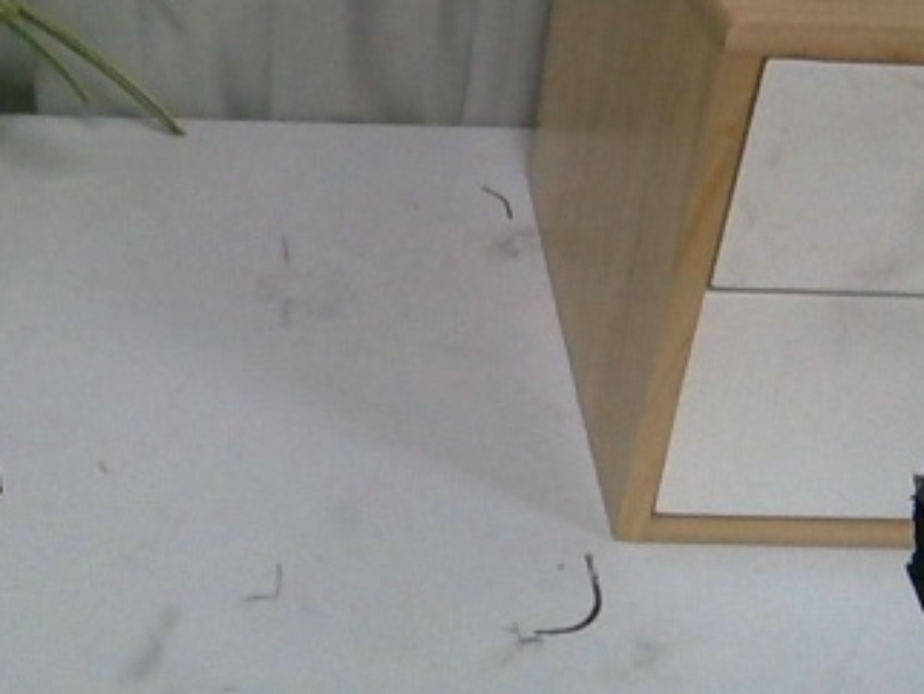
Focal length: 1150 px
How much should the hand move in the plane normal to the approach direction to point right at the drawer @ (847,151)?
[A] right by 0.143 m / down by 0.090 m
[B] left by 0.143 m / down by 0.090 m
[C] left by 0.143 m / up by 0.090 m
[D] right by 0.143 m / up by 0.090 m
[A]
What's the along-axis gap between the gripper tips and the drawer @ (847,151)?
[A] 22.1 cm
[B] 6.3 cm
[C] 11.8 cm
[A]
